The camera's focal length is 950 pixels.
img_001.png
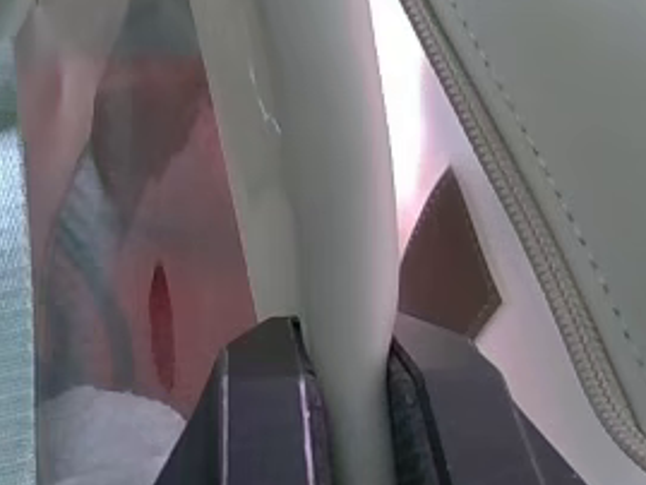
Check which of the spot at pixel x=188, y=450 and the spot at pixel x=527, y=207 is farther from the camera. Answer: The spot at pixel x=527, y=207 is further away.
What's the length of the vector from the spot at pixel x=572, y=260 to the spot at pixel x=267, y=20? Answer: I get 4.6 centimetres.
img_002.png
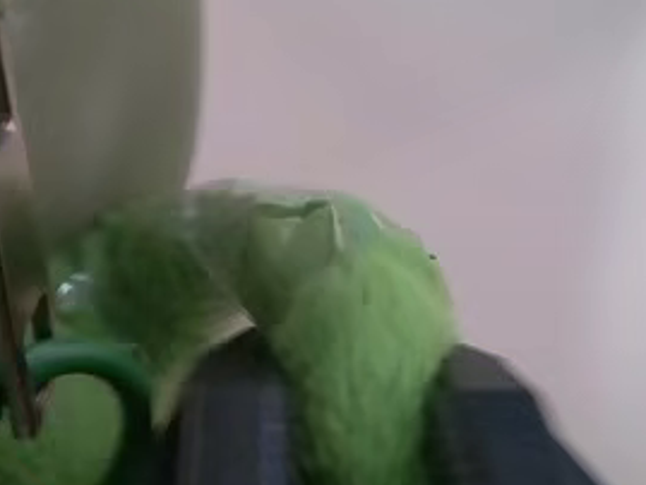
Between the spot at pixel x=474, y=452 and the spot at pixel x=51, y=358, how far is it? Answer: Around 3.8 centimetres.
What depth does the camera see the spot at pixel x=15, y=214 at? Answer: 7.8 centimetres or so.
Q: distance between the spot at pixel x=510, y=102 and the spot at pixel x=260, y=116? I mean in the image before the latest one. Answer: About 4.1 centimetres apart.
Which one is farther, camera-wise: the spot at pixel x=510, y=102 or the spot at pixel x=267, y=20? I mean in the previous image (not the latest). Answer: The spot at pixel x=510, y=102 is further.
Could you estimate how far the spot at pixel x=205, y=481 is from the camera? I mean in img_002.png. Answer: Close to 6.5 centimetres.
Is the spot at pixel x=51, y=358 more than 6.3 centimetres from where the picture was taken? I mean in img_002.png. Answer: yes
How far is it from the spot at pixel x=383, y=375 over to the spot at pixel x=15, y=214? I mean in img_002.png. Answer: About 3.3 centimetres.
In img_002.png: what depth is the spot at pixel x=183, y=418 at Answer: The depth is 7.1 centimetres.
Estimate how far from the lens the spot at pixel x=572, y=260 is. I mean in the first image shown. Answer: It's roughly 11.2 centimetres from the lens.
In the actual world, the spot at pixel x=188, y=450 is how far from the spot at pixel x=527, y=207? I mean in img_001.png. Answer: That's roughly 6.1 centimetres.
